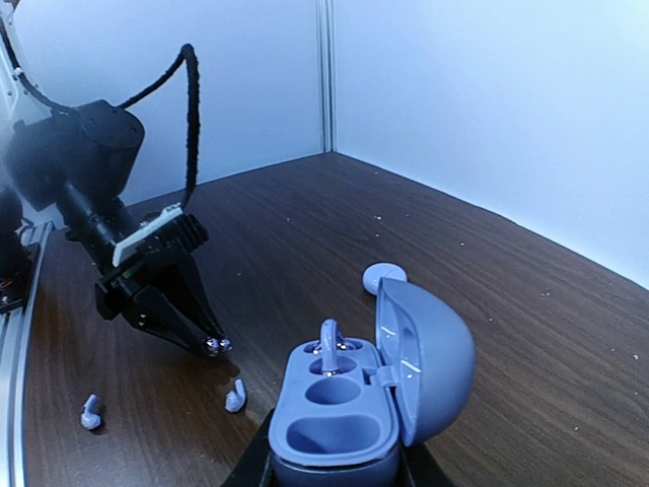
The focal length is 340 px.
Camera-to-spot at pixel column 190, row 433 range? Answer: 0.23 metres
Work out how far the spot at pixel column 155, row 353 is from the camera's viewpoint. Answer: 0.30 metres
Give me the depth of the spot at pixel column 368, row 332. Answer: 0.33 metres
